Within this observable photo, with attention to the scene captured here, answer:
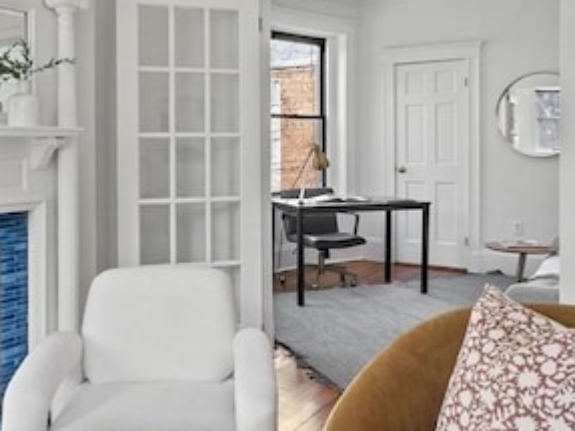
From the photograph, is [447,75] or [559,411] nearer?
[559,411]

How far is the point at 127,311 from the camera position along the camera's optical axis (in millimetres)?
2307

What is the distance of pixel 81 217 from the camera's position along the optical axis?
3245 millimetres

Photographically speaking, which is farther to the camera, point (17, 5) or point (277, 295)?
point (277, 295)

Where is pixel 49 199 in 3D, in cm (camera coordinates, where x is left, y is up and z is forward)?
(106, 7, 299)

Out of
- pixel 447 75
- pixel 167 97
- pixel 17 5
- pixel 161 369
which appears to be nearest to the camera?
pixel 161 369

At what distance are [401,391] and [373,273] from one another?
4.62m

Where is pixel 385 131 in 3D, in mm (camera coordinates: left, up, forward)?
(-992, 864, 6883)

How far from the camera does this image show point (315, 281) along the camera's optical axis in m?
5.95

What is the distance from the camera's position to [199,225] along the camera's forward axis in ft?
11.6

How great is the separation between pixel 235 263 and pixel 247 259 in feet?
0.23

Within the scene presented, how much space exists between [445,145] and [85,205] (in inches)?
166

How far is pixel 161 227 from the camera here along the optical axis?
3463mm

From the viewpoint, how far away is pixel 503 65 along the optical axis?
6.19 meters

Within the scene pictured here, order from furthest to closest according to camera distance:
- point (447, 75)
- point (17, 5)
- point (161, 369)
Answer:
point (447, 75) → point (17, 5) → point (161, 369)

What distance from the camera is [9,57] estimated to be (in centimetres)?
275

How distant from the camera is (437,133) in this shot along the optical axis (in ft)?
21.7

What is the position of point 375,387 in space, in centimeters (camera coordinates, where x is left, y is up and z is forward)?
(-22, -43, 176)

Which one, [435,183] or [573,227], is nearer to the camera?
[573,227]

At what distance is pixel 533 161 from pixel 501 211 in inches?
21.4

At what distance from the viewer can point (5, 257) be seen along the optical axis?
2.87 m

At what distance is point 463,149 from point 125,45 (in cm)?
404

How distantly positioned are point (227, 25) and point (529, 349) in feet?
8.04
